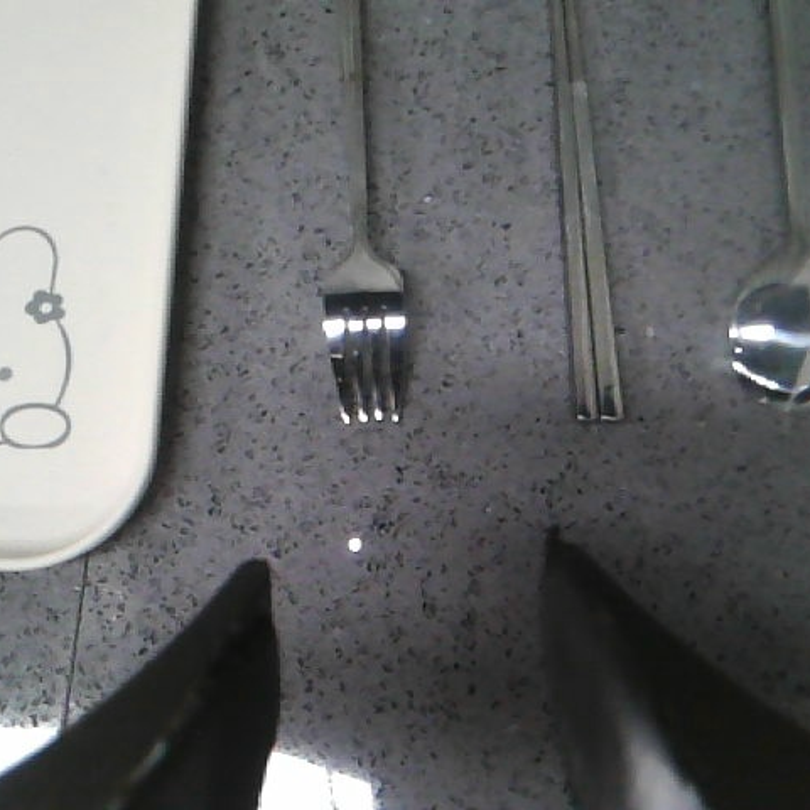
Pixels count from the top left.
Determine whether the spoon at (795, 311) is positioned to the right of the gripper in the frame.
Yep.

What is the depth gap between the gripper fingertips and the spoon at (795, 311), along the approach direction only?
Approximately 14.7 centimeters.

